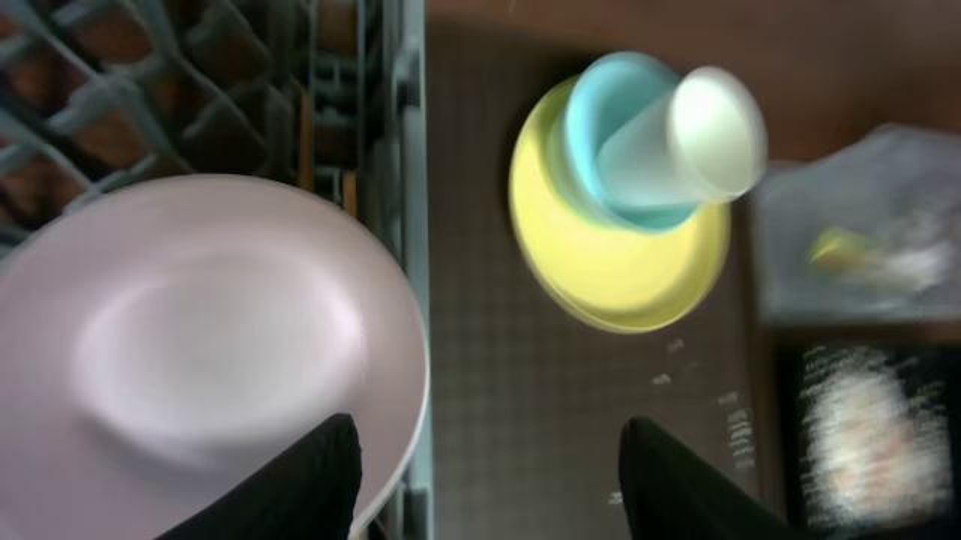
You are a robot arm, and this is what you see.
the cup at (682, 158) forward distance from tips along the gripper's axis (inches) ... 8.2
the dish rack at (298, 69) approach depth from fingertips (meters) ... 0.232
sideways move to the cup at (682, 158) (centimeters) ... 11.4 to the right
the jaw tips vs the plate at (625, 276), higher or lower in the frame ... lower
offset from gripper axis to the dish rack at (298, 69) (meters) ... 0.107 to the left and 0.053 up
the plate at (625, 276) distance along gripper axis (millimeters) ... 252
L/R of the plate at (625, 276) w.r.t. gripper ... right
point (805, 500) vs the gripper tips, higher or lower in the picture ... lower
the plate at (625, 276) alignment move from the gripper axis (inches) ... 4.1 to the right and 3.6 down
